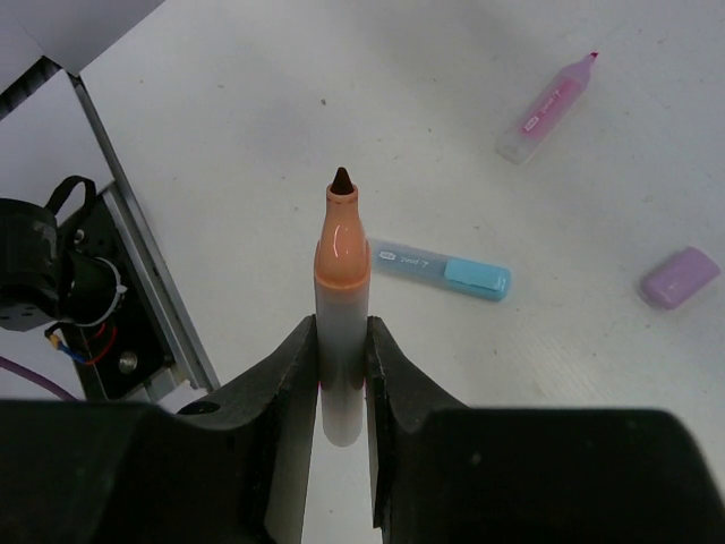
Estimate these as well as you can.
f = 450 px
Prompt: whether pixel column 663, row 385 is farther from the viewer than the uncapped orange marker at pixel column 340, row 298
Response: yes

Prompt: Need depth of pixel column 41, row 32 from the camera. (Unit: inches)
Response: approx. 19.8 in

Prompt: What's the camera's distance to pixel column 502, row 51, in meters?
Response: approx. 0.366 m

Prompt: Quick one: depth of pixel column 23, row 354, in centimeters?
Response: approx. 43.8 cm

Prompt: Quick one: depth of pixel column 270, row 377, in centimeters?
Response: approx. 9.2 cm

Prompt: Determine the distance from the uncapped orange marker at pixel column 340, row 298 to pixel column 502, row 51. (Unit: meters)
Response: approx. 0.341 m

